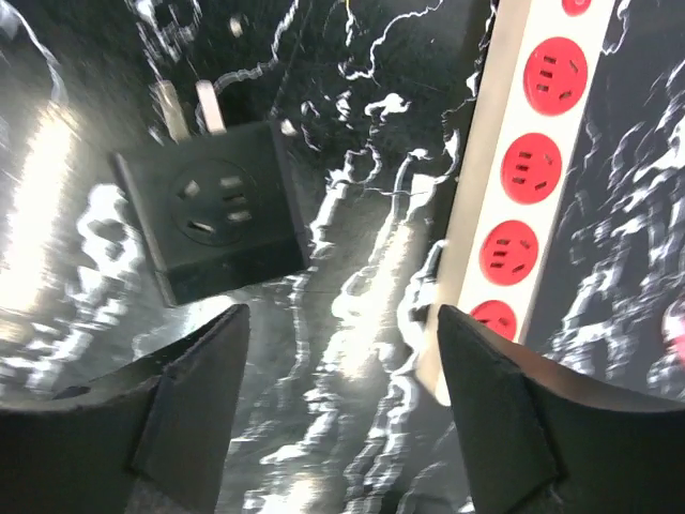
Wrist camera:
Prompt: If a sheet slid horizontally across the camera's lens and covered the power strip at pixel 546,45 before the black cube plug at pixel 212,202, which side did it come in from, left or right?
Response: Right.

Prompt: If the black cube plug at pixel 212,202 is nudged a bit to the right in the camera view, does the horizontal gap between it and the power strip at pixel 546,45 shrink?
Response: Yes.

